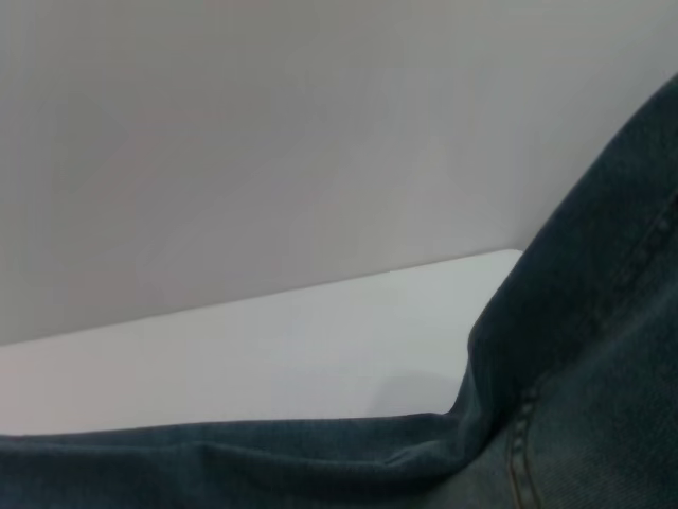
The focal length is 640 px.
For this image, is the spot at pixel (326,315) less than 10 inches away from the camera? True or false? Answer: False
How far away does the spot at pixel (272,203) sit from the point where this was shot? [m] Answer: 0.347 meters
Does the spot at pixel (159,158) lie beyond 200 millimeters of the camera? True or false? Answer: True
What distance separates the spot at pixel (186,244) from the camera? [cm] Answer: 32.1 centimeters
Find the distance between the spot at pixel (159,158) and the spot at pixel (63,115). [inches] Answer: 1.8 inches
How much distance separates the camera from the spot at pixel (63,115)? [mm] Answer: 253 millimeters
